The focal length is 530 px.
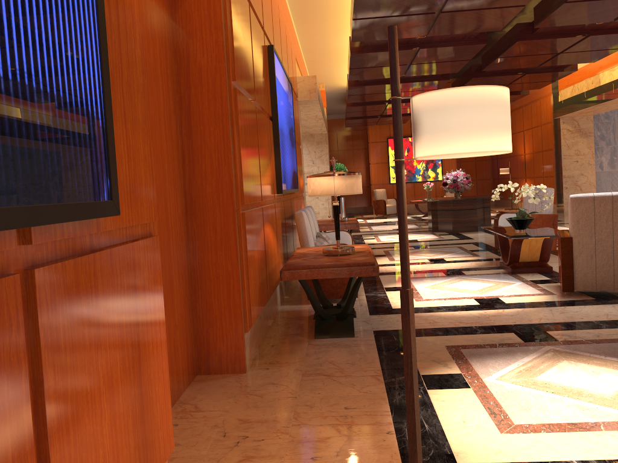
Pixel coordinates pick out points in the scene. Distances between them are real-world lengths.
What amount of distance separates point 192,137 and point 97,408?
7.55 feet

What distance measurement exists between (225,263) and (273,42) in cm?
312

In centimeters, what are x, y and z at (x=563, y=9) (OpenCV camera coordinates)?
(332, -261, 695)

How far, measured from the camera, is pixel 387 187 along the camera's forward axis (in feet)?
66.4

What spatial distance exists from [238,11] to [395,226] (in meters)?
11.0

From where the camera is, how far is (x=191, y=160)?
11.2 ft

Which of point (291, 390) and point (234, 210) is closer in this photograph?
point (291, 390)

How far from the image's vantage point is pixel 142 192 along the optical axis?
1716 millimetres

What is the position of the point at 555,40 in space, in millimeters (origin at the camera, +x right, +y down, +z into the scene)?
(3938, -2710, 8542)

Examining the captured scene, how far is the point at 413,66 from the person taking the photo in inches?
387

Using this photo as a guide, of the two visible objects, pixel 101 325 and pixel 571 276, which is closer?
pixel 101 325

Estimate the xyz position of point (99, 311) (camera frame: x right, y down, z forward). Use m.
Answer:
(-0.54, 0.26, 1.37)

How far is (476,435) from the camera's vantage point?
2.43m

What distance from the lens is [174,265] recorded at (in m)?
3.16

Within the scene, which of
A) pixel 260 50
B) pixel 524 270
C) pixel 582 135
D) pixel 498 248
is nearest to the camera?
pixel 260 50

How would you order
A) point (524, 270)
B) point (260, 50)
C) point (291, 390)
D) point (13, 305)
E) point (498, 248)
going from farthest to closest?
point (498, 248), point (524, 270), point (260, 50), point (291, 390), point (13, 305)

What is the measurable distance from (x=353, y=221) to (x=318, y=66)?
618cm

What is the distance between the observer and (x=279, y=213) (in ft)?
17.7

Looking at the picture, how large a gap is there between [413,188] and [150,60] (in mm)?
17905

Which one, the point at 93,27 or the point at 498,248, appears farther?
the point at 498,248

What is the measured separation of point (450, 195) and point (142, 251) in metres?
18.8

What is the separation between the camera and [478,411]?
8.79ft

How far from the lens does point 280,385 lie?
10.5 feet
